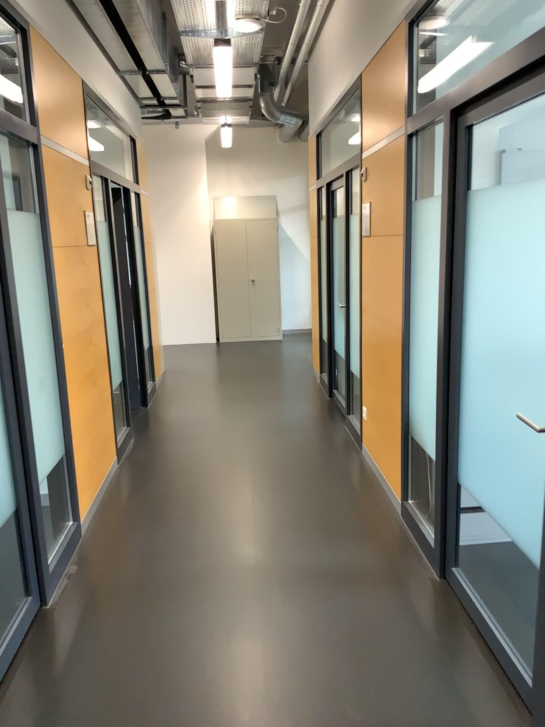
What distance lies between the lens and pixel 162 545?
126 inches

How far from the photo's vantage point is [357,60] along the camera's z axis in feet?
14.0

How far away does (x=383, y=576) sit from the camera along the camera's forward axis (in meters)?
2.85

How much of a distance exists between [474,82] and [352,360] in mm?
2839

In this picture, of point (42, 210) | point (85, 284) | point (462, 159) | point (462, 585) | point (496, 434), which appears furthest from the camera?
point (85, 284)

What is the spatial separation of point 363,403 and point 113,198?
2488mm

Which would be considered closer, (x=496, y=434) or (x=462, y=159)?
(x=496, y=434)

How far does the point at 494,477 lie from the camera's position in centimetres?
227

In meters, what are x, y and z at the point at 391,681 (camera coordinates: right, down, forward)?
(0.43, 1.18, 2.18)

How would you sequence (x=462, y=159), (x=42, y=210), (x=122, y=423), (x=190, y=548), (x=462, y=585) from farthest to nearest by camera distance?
1. (x=122, y=423)
2. (x=190, y=548)
3. (x=42, y=210)
4. (x=462, y=585)
5. (x=462, y=159)

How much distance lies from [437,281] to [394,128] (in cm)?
122

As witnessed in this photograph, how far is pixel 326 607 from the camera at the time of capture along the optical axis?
2623mm

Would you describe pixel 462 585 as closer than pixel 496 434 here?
No

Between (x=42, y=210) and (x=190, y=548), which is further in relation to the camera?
(x=190, y=548)

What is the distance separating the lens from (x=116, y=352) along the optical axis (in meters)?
4.62

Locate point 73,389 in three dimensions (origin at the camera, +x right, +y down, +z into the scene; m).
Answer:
(-1.07, 0.18, 3.26)

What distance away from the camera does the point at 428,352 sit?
3068 millimetres

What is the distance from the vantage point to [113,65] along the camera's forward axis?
4.79 m

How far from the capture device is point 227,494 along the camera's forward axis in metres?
3.81

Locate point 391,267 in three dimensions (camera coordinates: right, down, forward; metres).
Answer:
(0.72, -0.53, 3.58)

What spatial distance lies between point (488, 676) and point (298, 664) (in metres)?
0.69

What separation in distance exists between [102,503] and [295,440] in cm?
161

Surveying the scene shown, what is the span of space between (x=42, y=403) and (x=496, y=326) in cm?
199
